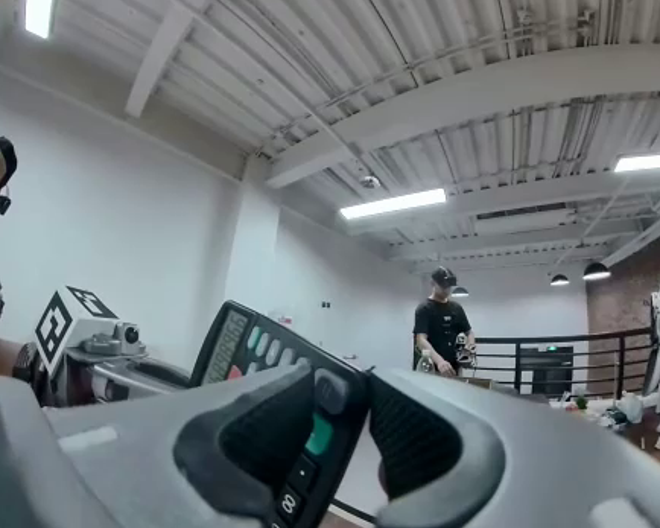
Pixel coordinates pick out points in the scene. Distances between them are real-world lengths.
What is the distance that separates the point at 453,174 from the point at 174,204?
3.238 m

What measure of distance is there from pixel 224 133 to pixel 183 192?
0.812 m

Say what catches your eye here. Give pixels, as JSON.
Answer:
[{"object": "calculator", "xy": [257, 349]}]

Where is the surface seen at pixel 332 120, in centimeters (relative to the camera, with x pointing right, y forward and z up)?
(1.3, 202.3, 139.8)

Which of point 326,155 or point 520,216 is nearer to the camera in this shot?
point 326,155

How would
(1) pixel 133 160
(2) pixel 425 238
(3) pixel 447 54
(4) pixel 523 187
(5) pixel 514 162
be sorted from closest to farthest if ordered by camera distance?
1. (3) pixel 447 54
2. (1) pixel 133 160
3. (5) pixel 514 162
4. (4) pixel 523 187
5. (2) pixel 425 238

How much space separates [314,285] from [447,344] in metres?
2.230

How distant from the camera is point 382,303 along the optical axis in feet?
16.352

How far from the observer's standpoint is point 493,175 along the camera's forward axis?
95.30 inches

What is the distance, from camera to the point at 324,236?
3.763 metres

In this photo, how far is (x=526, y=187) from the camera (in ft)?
7.786

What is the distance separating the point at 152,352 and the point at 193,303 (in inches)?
24.15

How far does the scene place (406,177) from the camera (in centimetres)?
279.5

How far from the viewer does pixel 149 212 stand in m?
1.861

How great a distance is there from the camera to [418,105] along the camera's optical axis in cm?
148.9

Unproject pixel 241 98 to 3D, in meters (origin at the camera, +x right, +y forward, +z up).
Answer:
(-0.846, 1.791, 1.537)

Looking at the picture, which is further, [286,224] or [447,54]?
[286,224]

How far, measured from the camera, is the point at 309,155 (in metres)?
2.143
